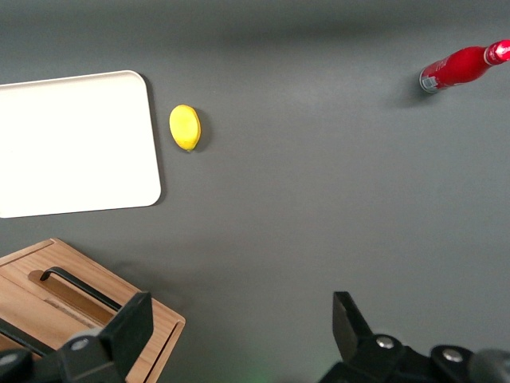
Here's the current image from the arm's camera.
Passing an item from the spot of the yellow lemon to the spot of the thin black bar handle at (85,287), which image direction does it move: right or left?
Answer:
left
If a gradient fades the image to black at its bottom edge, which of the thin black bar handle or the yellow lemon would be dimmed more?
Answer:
the thin black bar handle
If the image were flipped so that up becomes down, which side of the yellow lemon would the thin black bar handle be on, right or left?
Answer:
left
